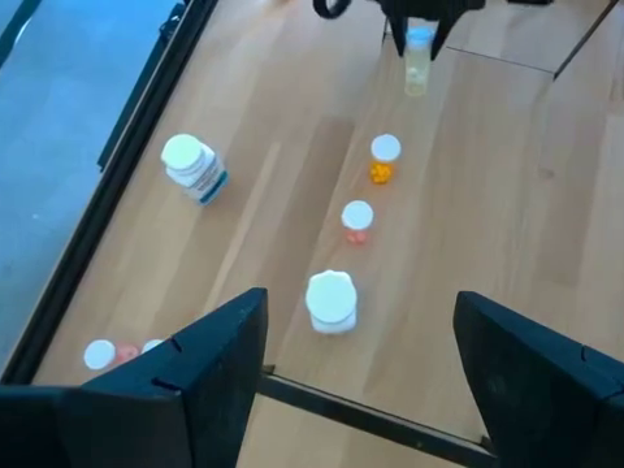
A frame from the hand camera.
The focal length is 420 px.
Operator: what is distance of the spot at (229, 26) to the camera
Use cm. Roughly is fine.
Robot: Approx. 57 centimeters.
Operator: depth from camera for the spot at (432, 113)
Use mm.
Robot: Approx. 465 millimeters.
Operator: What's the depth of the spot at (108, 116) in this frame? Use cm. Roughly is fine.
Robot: Approx. 151 centimeters.
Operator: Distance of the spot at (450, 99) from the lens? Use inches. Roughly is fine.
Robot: Approx. 18 inches.
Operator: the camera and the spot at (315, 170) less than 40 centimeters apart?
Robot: No.
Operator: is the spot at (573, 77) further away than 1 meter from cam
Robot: No.
